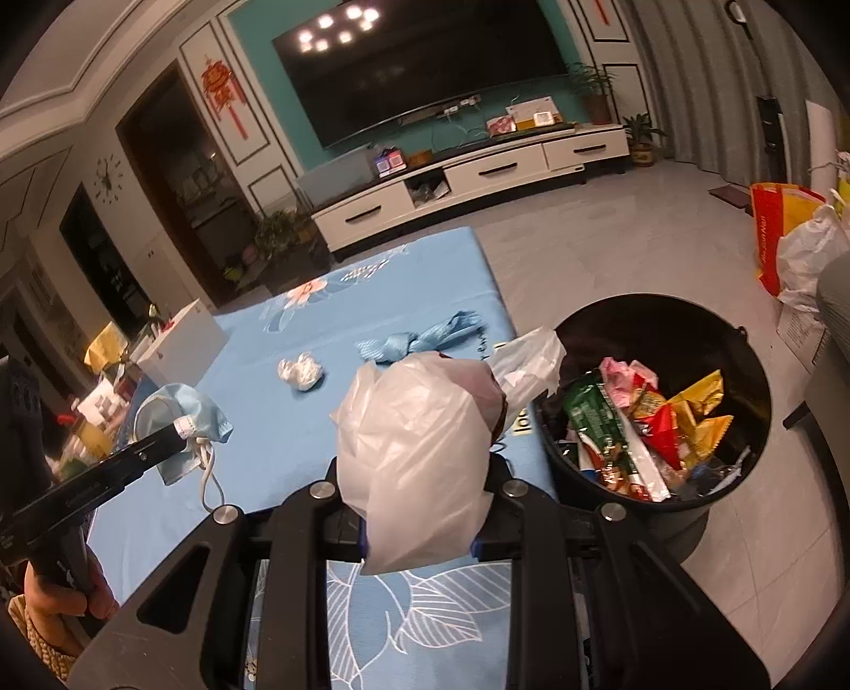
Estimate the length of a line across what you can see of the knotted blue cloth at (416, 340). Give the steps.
True span ≈ 14.0 cm
Edges: (361, 357), (482, 320)
Span in the image = √((482 − 361)² + (357 − 320)²) = 127 px
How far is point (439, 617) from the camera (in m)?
0.152
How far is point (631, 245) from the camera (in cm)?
103.6
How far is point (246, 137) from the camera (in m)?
1.669
